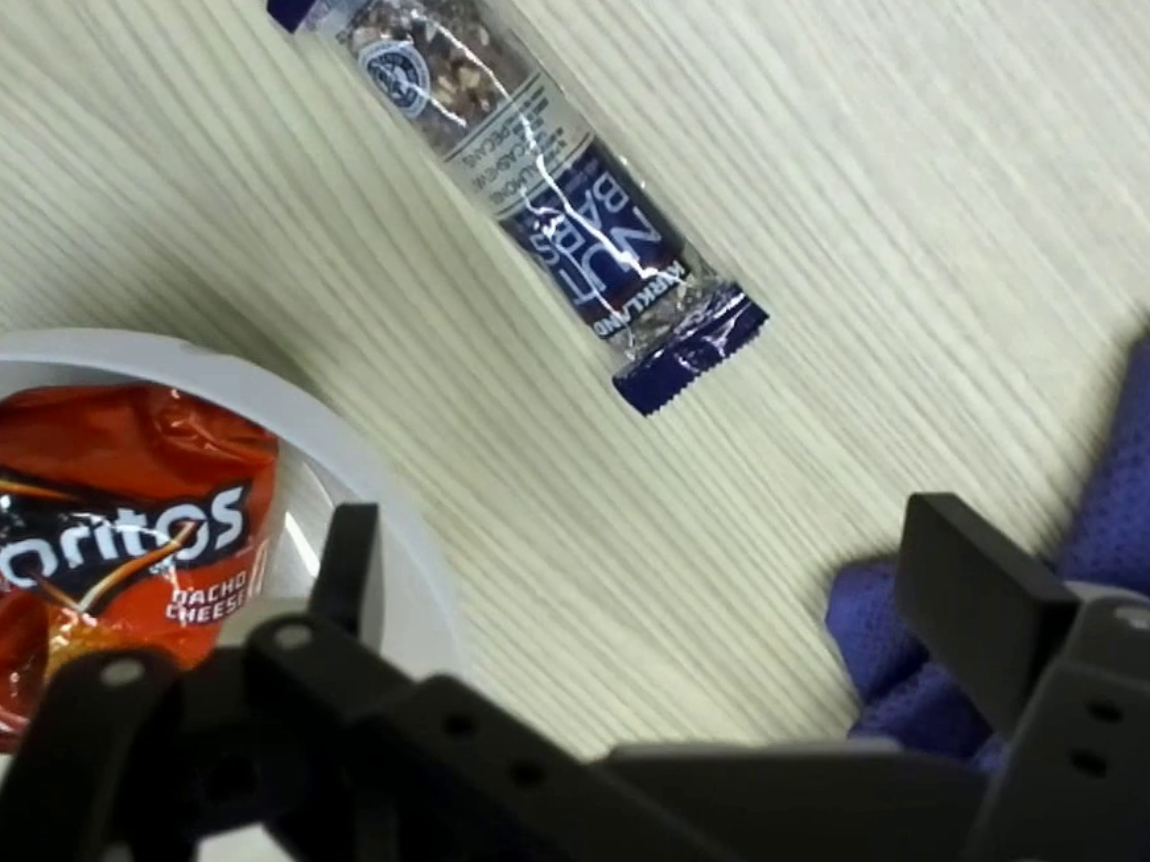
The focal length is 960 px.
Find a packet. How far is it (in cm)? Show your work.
Position in the image: (448, 66)
Opposite edges: (468, 194), (568, 102)
Apparent span = sqrt((568 - 468)^2 + (194 - 102)^2) = 136 px
Physical span ≈ 3.5 cm
Distance = focal length * physical span / apparent span = 960 * 3.5 / 136 = 24.7 cm
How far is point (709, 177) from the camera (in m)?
0.272
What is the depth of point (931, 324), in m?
0.285
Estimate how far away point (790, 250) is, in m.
0.279
